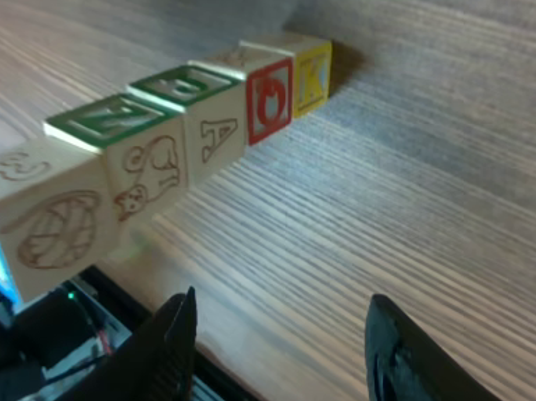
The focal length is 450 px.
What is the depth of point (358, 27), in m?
0.19
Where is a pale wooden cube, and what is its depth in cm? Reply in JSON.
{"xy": [29, 201], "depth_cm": 10.6}
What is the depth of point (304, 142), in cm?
23.4
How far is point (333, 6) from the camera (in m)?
0.20
